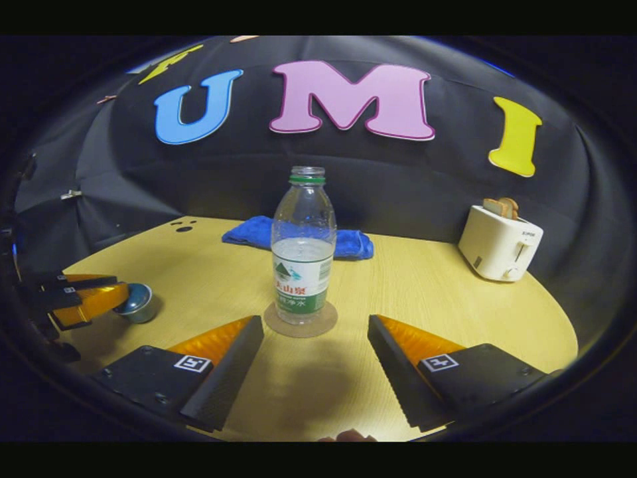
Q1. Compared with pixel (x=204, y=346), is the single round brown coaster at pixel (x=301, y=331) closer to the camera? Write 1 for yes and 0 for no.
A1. 0

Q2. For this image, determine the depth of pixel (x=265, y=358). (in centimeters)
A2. The camera is separated from pixel (x=265, y=358) by 17.2 cm.

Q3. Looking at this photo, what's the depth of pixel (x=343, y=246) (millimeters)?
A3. From the viewpoint of this photo, pixel (x=343, y=246) is 404 mm away.

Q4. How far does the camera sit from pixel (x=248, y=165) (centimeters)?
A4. From where the picture was taken, pixel (x=248, y=165) is about 47.9 cm away.

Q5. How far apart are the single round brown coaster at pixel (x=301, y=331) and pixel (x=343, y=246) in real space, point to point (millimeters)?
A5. The straight-line distance between the single round brown coaster at pixel (x=301, y=331) and pixel (x=343, y=246) is 226 mm.

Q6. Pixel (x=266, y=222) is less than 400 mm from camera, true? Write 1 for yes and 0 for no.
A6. 0

